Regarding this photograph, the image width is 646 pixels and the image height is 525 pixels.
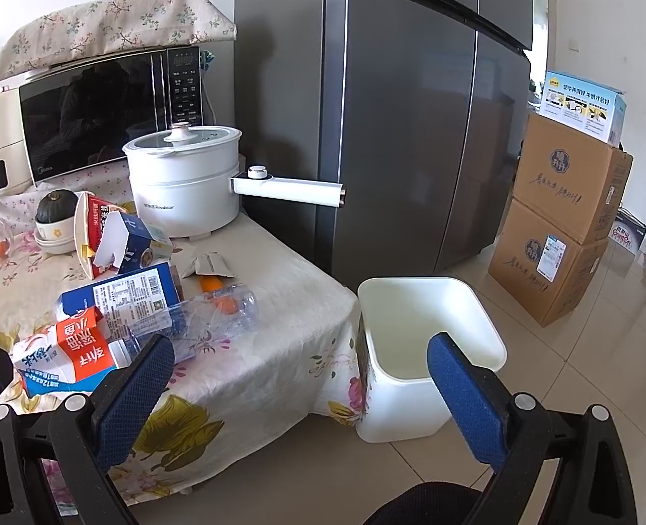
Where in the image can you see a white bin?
(424,341)

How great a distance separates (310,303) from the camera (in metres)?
0.429

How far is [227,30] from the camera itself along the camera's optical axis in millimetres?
513

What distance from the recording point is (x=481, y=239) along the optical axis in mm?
1089

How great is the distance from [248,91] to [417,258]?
0.702m

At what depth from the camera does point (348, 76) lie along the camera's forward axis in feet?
1.520

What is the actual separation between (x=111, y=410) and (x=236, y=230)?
55.1cm

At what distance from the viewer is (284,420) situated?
0.441 metres

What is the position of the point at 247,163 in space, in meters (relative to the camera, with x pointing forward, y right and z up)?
(0.966, -0.246, 0.326)

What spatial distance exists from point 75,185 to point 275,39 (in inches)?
24.16

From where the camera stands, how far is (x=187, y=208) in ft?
1.671

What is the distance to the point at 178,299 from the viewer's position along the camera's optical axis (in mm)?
359

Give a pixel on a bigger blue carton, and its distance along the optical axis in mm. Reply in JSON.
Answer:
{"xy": [126, 295], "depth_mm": 334}

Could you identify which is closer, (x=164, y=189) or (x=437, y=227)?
(x=164, y=189)

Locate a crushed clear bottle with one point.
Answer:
(212, 315)

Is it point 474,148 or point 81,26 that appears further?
point 474,148

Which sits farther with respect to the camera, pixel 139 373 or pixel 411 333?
pixel 411 333

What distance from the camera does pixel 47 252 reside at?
0.472 m

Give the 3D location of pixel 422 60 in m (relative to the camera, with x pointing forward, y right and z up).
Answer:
(0.524, 0.214, 0.413)

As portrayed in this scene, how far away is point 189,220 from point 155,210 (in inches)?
2.65

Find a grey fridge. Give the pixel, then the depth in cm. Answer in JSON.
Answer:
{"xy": [404, 97], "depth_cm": 55.0}

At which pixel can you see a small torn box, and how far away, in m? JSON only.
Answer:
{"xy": [126, 239], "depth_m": 0.332}

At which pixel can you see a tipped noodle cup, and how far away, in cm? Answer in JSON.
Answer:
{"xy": [88, 229], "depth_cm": 39.5}
